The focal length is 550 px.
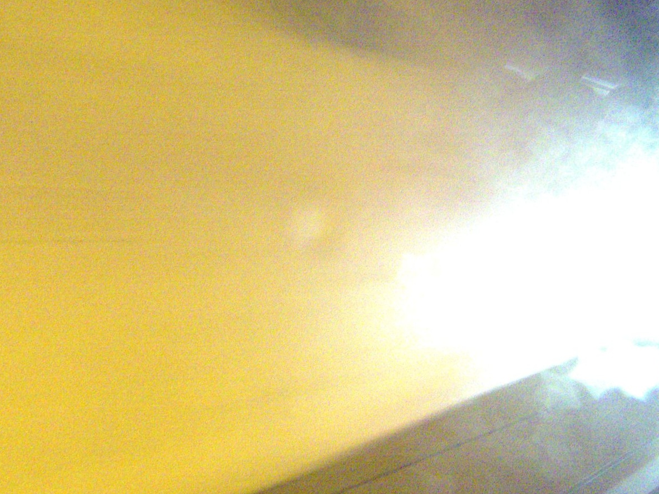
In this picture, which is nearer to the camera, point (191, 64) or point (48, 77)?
point (48, 77)

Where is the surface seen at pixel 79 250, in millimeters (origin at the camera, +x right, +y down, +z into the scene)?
(-1087, 12, 2457)

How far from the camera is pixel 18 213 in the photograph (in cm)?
230

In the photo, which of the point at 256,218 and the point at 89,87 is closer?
the point at 89,87

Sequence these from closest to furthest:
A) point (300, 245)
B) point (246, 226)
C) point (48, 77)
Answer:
point (48, 77) → point (246, 226) → point (300, 245)

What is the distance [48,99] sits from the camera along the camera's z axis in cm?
237

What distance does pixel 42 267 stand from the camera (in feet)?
7.65

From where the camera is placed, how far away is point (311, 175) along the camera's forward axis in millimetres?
3332

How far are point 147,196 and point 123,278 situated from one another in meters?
0.39

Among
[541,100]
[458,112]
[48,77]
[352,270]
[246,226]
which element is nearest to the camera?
[48,77]

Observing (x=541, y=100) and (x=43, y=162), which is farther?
(x=541, y=100)

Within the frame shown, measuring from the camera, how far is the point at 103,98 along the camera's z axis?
99.4 inches

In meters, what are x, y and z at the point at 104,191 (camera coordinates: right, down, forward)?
(-1.01, -0.24, 2.53)

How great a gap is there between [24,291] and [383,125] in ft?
7.75

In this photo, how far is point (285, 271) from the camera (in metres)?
3.12

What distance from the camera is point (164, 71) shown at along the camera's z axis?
267 cm

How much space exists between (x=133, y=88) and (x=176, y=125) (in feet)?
0.85

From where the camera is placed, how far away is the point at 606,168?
6901 millimetres

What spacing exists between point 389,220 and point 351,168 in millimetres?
476

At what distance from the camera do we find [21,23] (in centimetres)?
226

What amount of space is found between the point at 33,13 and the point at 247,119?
106 cm

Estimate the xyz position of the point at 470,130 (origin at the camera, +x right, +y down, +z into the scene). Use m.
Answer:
(1.18, -0.94, 4.54)

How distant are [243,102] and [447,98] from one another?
1.95m
